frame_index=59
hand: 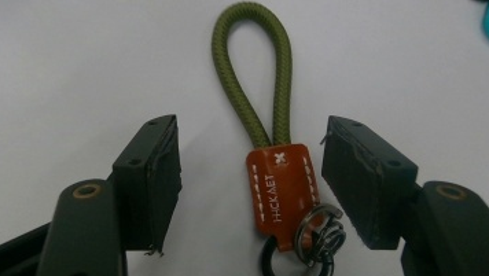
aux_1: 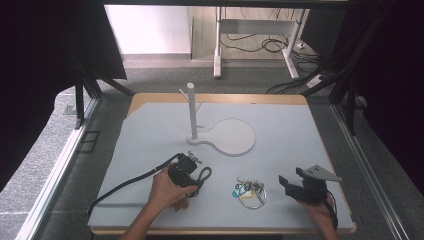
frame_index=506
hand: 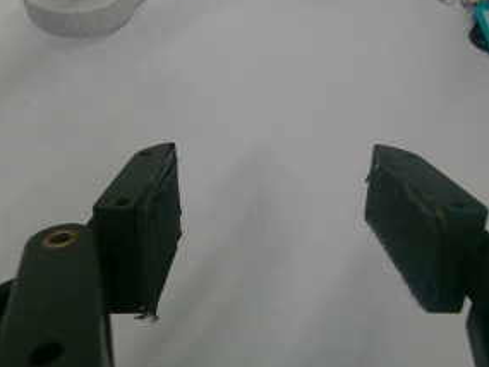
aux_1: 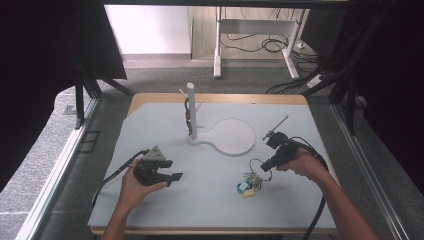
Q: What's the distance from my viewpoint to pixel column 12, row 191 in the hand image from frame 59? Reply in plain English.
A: The distance from the camera to pixel column 12, row 191 in the hand image from frame 59 is 4.5 inches.
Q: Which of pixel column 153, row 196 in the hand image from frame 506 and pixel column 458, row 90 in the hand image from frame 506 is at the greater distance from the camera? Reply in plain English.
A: Ranking pixel column 153, row 196 in the hand image from frame 506 and pixel column 458, row 90 in the hand image from frame 506 by depth, the farther comes out as pixel column 458, row 90 in the hand image from frame 506.
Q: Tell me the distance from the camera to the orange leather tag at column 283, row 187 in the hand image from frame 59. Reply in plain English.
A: Along the camera's viewing axis, the orange leather tag at column 283, row 187 in the hand image from frame 59 is 4.4 inches out.
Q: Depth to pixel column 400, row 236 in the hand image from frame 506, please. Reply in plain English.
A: Pixel column 400, row 236 in the hand image from frame 506 lies at roughly 3.7 inches from the camera.
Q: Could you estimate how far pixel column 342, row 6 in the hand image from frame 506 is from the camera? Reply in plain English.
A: In camera coordinates, pixel column 342, row 6 in the hand image from frame 506 has a depth of 9.1 inches.
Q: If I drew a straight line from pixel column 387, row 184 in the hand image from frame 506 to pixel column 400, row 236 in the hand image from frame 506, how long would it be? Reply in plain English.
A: The direct distance between pixel column 387, row 184 in the hand image from frame 506 and pixel column 400, row 236 in the hand image from frame 506 works out to 0.6 inches.
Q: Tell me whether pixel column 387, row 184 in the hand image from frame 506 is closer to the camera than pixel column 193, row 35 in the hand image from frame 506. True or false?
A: True
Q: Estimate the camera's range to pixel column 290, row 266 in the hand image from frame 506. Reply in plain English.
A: Pixel column 290, row 266 in the hand image from frame 506 lies at roughly 6.1 inches from the camera.
